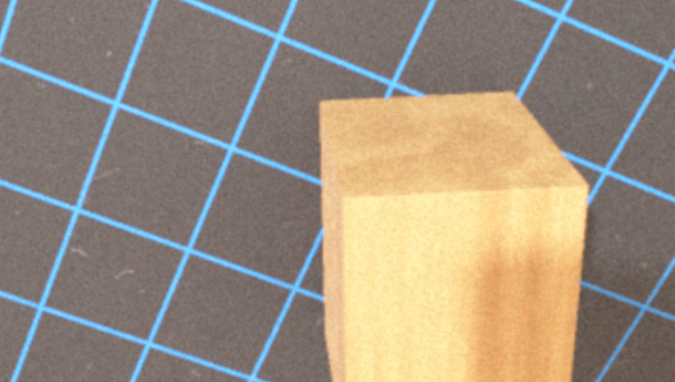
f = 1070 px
The distance from the camera to the spot at <636, 239> is 372 mm.
From where the picture was taken, the block @ <449, 280> is about 278 mm away.
From the lens, the spot at <471, 84> is about 346 mm away.
Comparing how far the spot at <528, 163> and the spot at <174, 86> are from the camera, the nearer is the spot at <528, 163>.
